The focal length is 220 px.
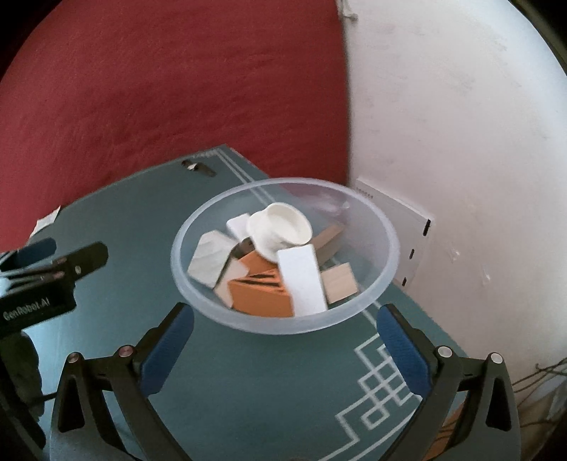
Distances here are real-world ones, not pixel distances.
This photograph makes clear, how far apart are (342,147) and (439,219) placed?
495 mm

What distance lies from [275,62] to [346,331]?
774 mm

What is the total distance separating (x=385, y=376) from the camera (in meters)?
0.125

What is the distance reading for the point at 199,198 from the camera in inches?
13.92

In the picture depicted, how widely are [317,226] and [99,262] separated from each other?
0.233m

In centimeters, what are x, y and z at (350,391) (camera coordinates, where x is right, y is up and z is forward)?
(4.6, -10.4, 12.1)

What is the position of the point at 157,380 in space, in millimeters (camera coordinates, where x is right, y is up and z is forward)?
(-48, -53, 61)

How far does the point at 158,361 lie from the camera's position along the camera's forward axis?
0.065 m

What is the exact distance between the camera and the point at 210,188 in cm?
38.1

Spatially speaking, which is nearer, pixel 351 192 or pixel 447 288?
pixel 351 192

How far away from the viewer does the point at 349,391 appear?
12.1 cm

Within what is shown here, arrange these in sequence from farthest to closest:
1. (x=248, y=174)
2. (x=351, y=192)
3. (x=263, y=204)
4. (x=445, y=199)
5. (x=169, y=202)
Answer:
(x=445, y=199) → (x=248, y=174) → (x=169, y=202) → (x=263, y=204) → (x=351, y=192)

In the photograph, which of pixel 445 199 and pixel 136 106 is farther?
pixel 445 199

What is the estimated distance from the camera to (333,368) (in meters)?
0.136

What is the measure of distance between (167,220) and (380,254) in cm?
30.1

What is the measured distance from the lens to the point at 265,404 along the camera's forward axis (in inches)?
4.68

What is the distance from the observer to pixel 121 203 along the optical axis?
1.266ft

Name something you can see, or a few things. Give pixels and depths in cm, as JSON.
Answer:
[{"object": "spool", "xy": [280, 231], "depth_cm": 19.1}]
